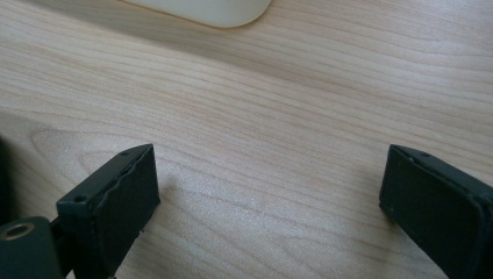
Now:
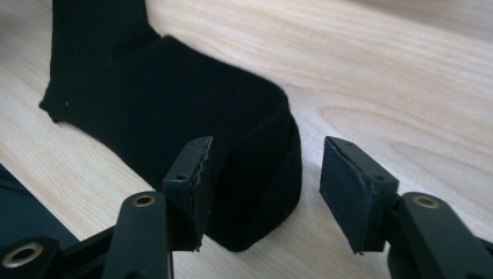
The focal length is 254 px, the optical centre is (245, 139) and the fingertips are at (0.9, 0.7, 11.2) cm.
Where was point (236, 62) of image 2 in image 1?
out of view
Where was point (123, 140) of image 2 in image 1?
out of view
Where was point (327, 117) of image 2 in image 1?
[86, 165]
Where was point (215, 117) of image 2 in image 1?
out of view
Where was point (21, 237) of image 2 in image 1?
out of view
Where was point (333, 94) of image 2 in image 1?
[99, 136]
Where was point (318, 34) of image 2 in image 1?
[97, 70]
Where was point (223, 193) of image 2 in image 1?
out of view
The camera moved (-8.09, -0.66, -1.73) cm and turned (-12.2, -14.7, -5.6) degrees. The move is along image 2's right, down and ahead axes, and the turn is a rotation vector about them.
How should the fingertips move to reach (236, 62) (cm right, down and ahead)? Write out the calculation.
Same point in image 1: out of view, so can't triangulate
Depth ≈ 15.7 cm
Right of the camera = (x − centre x) × depth / focal length = (236 − 245) × 15.7 / 254 = -0.6 cm
Down from the camera = (y − centre y) × depth / focal length = (62 − 139) × 15.7 / 254 = -4.8 cm
From the fingertips = (right, down, depth) − fingertips = (-0.6, -4.8, 15.7) − (0.9, 0.7, 11.2) = (-1.5, -5.5, 4.5) cm
Between the fingers? no
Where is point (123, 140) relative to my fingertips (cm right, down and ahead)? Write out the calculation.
Same point in image 1: out of view, so can't triangulate
Depth ≈ 15.6 cm
Right of the camera = (x − centre x) × depth / focal length = (123 − 245) × 15.6 / 254 = -7.5 cm
Down from the camera = (y − centre y) × depth / focal length = (140 − 139) × 15.6 / 254 = 0.1 cm
From the fingertips = (right, down, depth) − fingertips = (-7.5, 0.1, 15.6) − (0.9, 0.7, 11.2) = (-8.4, -0.6, 4.4) cm
Between the fingers? no
